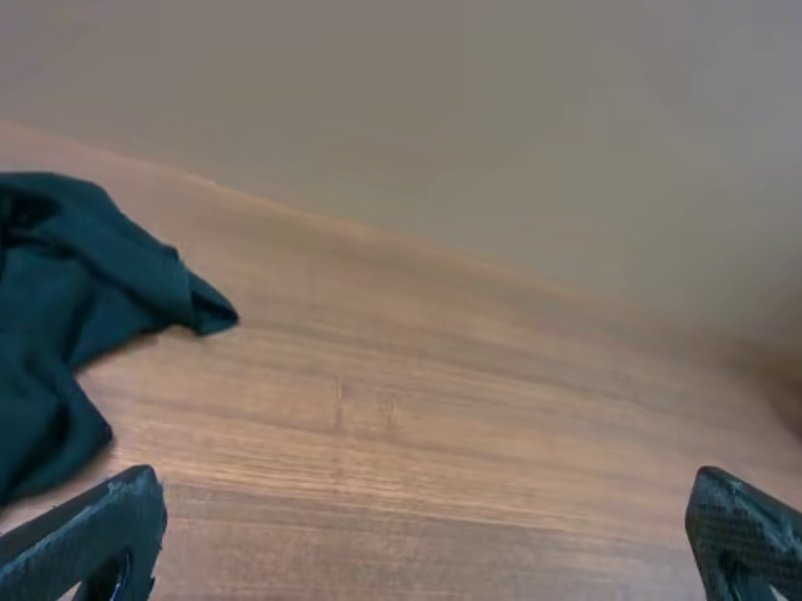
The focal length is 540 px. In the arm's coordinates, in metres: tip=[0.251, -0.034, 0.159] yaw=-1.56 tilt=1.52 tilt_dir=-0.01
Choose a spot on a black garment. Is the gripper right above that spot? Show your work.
Black garment: at (37, 281)
Going straight down, the gripper lands: below the picture
Gap right in the picture ≈ -0.187 m
Gap up in the picture ≈ 0.209 m
Picture right, in the arm's axes = (cos(yaw), sin(yaw)) = (cos(-1.56), sin(-1.56)) = (0.011, -1.000)
Picture up, in the arm's axes = (-sin(yaw), cos(yaw)) = (1.000, 0.011)
Move = gap right · picture right + gap up · picture up = -0.187 · (0.011, -1.000) + 0.209 · (1.000, 0.011) = (0.207, 0.189) m
New position = tip + move = (0.251, -0.034) + (0.207, 0.189) = (0.458, 0.155) m
Length of the move = √(0.207² + 0.189²) = 0.280 m
Lined up (within 0.02 m)? 0.280 ≥ 0.02, so no
